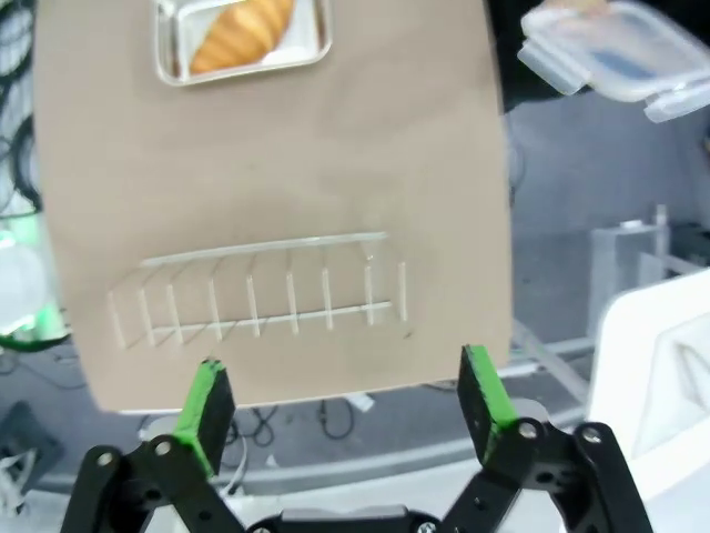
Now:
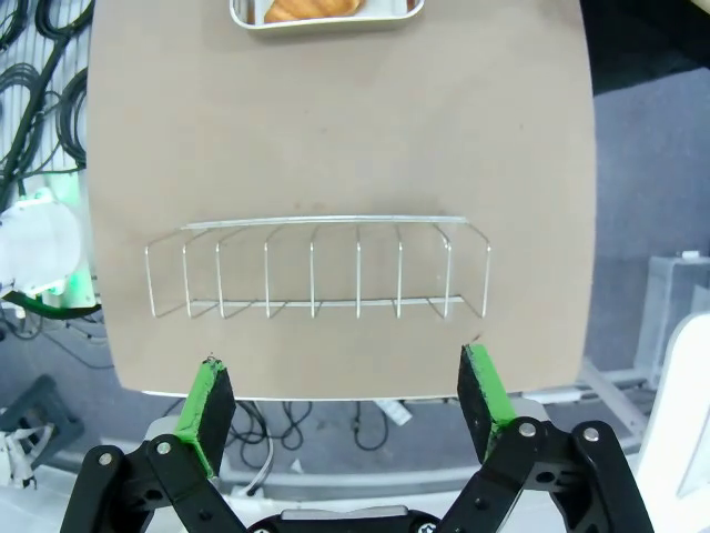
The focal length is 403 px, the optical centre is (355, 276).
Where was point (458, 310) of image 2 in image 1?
[386, 314]
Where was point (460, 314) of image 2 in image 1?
[388, 318]
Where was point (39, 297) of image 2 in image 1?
[13, 334]
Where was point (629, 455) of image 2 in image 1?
hidden
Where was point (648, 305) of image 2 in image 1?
[594, 276]
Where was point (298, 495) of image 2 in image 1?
[277, 489]
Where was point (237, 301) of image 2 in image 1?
[193, 324]
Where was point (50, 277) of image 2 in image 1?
[20, 314]
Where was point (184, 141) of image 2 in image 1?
[130, 187]
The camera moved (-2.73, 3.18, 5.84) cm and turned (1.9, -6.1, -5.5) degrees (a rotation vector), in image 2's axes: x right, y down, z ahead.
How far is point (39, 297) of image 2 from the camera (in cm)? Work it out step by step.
Match in image 1: (13, 334)
Lens distortion: too large to triangulate
Depth by eye ~ 55.2 cm
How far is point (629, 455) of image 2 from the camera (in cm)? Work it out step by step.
Match in image 1: hidden, so can't triangulate
Depth by eye ~ 147.8 cm
